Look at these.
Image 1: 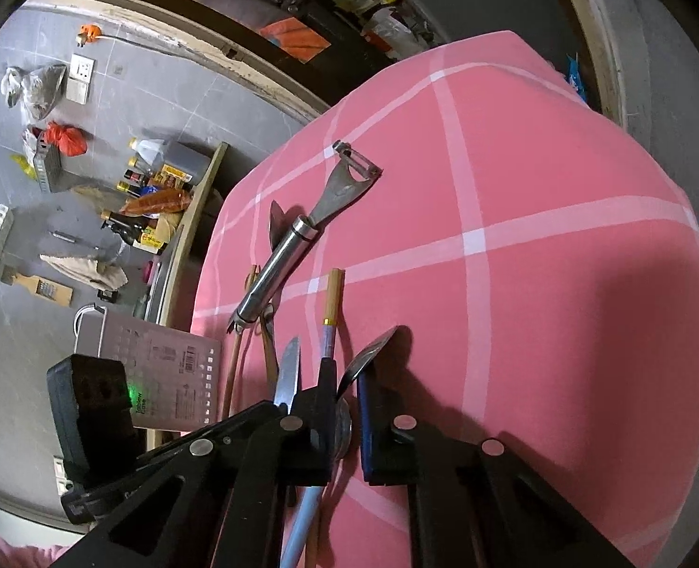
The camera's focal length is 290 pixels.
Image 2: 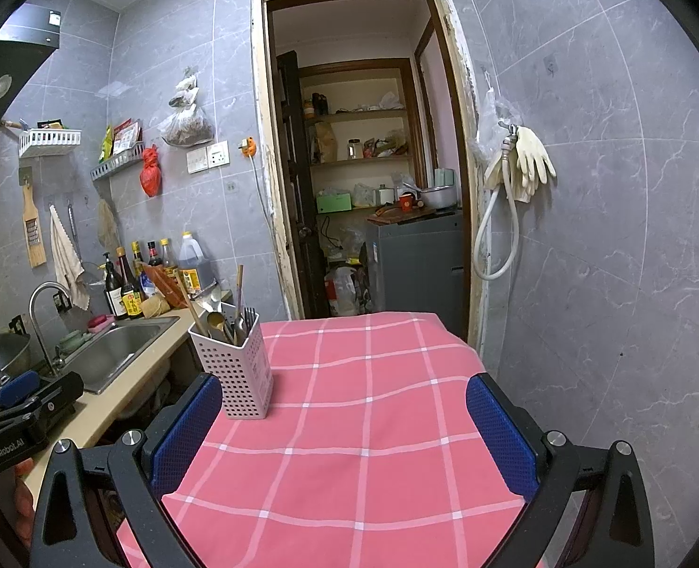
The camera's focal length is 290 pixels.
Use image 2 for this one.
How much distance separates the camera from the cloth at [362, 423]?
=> 14.6 inches.
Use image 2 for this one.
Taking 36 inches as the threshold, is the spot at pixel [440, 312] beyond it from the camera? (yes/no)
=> Yes.
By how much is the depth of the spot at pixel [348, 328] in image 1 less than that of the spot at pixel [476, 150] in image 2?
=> 26.5 inches.
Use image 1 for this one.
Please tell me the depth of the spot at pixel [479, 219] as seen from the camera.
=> 3.8 inches.
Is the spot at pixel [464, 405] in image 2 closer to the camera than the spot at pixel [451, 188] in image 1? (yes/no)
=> No.
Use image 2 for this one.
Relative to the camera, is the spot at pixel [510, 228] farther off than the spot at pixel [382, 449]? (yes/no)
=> Yes.
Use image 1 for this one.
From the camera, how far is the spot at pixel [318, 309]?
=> 6.3 inches.
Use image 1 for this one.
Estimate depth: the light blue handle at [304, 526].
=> 4.0 inches.
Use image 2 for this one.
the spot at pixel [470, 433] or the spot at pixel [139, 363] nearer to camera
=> The spot at pixel [470, 433].
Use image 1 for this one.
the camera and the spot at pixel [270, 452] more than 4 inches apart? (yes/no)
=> No.
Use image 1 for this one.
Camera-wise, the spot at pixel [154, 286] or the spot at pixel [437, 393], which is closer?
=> The spot at pixel [437, 393].
